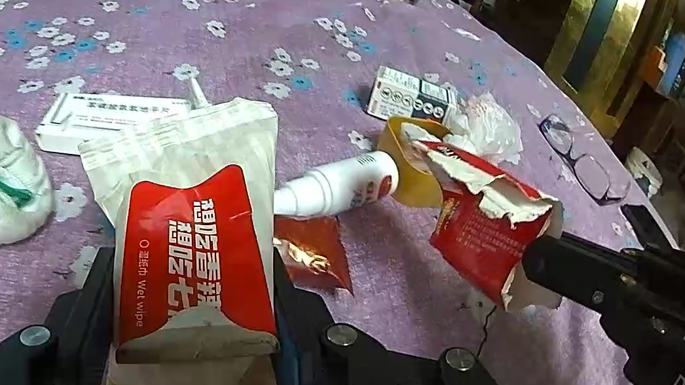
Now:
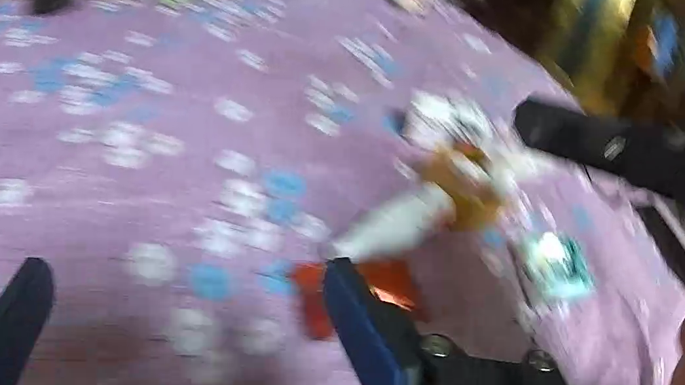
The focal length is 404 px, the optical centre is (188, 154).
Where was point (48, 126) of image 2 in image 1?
[6, 79]
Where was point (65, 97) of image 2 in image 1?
[28, 55]
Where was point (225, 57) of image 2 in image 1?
[191, 25]
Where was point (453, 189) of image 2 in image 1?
[400, 158]
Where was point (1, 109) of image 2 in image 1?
out of view
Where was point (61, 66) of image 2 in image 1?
[31, 28]
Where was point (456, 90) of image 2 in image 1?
[432, 71]
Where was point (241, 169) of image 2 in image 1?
hidden
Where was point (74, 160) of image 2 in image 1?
[22, 107]
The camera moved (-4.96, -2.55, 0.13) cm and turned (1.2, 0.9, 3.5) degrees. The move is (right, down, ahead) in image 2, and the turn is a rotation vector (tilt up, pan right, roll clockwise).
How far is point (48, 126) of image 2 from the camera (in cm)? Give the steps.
Same point in image 1: (6, 79)
Lens distortion: too large to triangulate
Estimated depth ~ 31.0 cm
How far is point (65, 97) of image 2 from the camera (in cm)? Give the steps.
Same point in image 1: (28, 55)
Lens distortion: too large to triangulate
Estimated depth ~ 34.4 cm
